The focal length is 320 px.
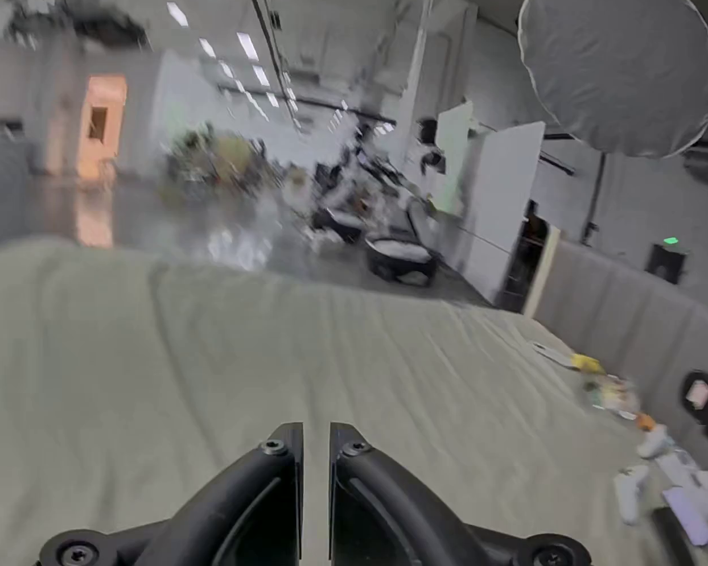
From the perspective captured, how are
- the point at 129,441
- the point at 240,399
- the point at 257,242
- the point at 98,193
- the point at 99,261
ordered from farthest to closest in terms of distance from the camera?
the point at 98,193
the point at 257,242
the point at 99,261
the point at 240,399
the point at 129,441

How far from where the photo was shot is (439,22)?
12.309 ft

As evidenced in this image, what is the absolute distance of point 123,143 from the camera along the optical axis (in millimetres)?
5119

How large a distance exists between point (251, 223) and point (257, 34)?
4.86 metres

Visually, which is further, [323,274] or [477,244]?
[477,244]

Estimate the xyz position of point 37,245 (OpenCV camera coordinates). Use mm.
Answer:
(-1034, -130, 714)

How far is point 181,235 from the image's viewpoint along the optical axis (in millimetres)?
3092

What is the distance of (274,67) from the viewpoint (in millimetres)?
6402

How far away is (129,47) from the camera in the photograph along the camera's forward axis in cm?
457.6

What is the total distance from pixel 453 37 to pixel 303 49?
3.48m

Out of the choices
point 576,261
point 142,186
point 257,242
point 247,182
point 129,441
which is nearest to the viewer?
point 129,441

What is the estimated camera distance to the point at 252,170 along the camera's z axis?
6288 mm

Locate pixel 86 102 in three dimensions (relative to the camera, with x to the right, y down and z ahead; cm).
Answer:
(-553.5, -393.7, 455.0)

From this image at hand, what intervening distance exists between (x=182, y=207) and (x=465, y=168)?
4062mm

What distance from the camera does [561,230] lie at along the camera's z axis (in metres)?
1.17

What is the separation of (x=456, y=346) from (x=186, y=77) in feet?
24.83

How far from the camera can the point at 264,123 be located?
6446 mm

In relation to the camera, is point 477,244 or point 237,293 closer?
point 237,293

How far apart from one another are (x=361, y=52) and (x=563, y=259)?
7573 mm

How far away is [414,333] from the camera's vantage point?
0.85 metres

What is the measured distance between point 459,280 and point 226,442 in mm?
3606

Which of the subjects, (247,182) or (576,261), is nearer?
(576,261)

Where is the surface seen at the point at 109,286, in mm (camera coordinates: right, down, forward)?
(-591, 9, 638)
